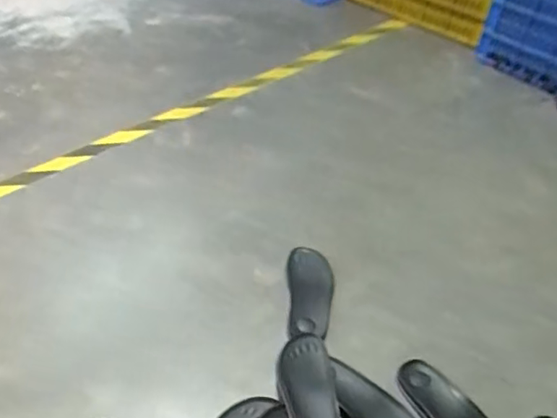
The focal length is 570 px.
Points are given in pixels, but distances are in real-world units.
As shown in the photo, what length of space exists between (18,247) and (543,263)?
1.036 metres

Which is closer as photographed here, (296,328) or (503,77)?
(296,328)

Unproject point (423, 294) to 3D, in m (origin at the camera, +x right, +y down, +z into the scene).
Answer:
(0.271, 0.164, 1.108)

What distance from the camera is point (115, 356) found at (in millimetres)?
961

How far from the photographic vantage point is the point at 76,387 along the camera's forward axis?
914 mm

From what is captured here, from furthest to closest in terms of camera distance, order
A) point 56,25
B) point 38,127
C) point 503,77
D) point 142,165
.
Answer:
point 56,25, point 503,77, point 38,127, point 142,165

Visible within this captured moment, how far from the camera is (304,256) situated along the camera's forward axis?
3.669 feet

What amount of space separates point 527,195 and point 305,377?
2.100 feet

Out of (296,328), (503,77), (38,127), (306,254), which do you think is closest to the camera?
(296,328)

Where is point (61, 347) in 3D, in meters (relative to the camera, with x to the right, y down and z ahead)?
(-0.385, 0.246, 0.960)

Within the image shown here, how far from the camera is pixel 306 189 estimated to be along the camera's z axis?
1.270 meters

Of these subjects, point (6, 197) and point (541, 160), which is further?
point (541, 160)

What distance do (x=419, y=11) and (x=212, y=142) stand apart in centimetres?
94.7

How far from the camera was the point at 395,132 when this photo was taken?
151.3 centimetres

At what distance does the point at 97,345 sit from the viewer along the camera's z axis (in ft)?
3.180

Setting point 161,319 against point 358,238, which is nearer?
point 161,319

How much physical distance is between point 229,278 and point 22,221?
47.0cm

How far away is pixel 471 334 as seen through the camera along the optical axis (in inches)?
41.19

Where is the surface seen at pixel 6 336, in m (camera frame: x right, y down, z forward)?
(-0.489, 0.230, 0.964)

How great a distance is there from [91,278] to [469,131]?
100.4 centimetres

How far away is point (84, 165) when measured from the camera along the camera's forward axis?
4.385 feet

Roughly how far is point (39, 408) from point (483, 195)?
3.185 ft

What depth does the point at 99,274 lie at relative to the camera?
3.517 feet
